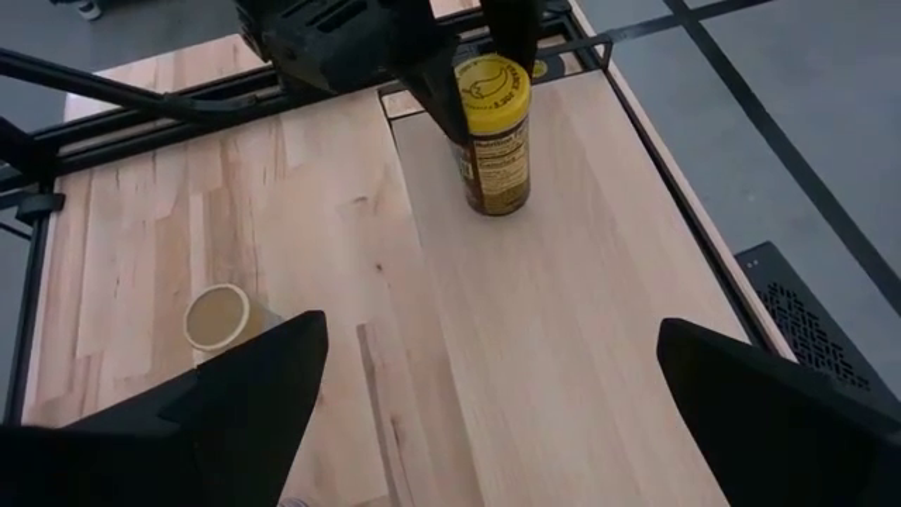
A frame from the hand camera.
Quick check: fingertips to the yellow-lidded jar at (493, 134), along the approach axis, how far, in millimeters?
166 millimeters.
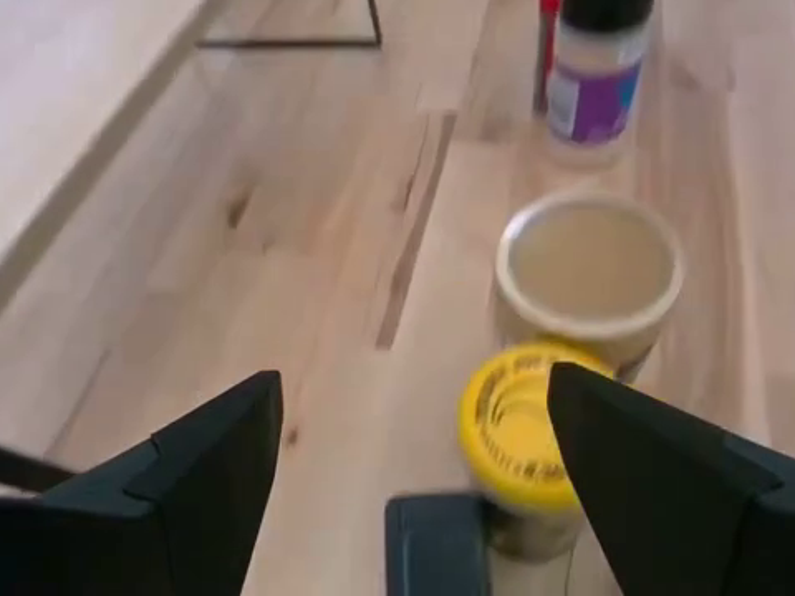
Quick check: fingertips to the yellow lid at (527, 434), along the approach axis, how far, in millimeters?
32 millimeters.
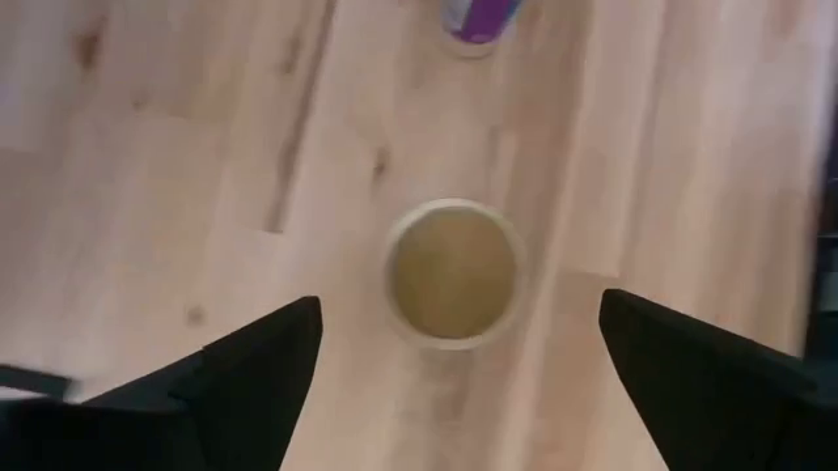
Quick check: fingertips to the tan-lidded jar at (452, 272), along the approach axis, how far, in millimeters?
52 millimeters.
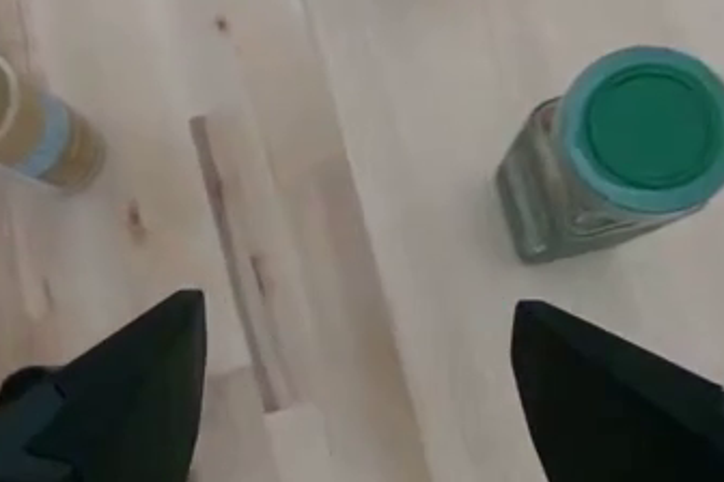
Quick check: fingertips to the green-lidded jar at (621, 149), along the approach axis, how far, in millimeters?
76 millimeters.
